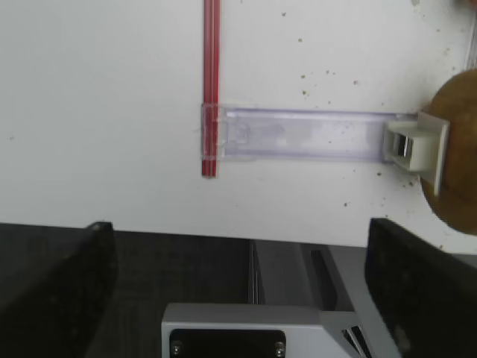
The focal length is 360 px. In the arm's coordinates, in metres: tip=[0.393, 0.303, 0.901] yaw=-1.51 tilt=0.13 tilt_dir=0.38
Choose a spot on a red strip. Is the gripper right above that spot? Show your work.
Red strip: pixel (209, 152)
Where the gripper would land: (247, 153)
Error right in the image ≈ -0.026 m
Error up in the image ≈ 0.001 m
Image right, in the arm's axes = (cos(yaw), sin(yaw)) = (cos(-1.51), sin(-1.51)) = (0.061, -0.998)
Image up, in the arm's axes = (-sin(yaw), cos(yaw)) = (0.998, 0.061)
Move = error right * image right + error up * image up = -0.026 * (0.061, -0.998) + 0.001 * (0.998, 0.061) = (-0.001, 0.026) m
New position = tip + move = (0.393, 0.303) + (-0.001, 0.026) = (0.392, 0.329) m
Distance to move = sqrt((-0.001)^2 + 0.026^2) = 0.026 m
Lined up (within 0.02 m)? 0.026 >= 0.02, so no
